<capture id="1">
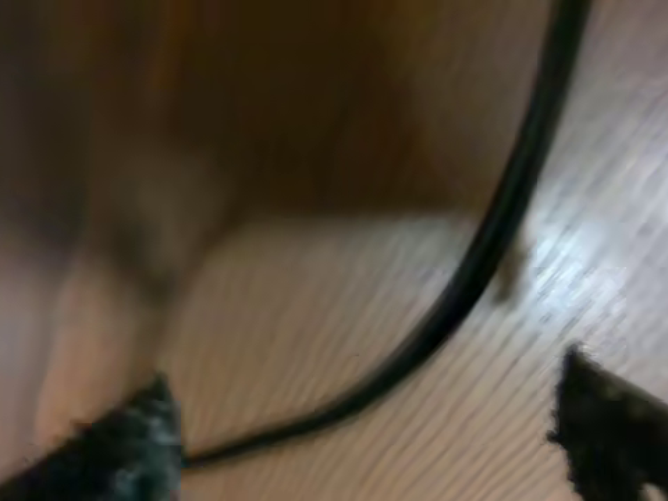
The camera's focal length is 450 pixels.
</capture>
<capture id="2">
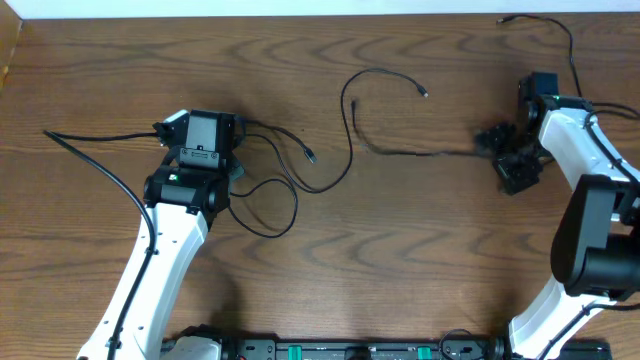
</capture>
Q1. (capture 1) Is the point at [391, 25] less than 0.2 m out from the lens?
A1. Yes.

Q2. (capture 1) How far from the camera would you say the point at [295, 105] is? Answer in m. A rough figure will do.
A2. Roughly 0.09 m.

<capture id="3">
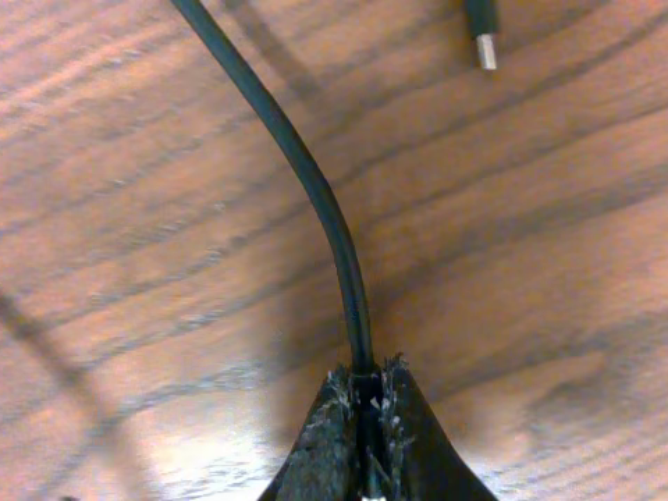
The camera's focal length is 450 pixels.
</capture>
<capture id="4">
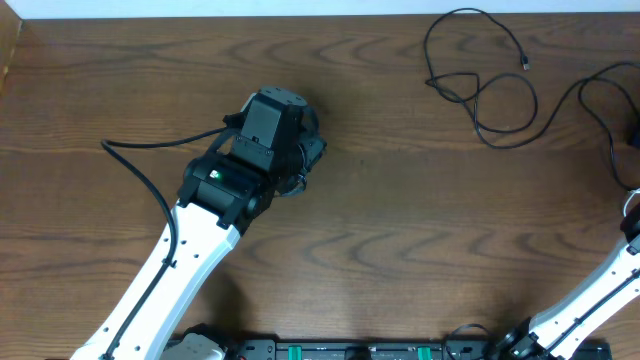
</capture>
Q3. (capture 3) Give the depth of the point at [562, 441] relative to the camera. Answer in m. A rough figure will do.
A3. Roughly 0.09 m.

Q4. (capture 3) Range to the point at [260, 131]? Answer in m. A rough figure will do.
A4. Roughly 0.10 m.

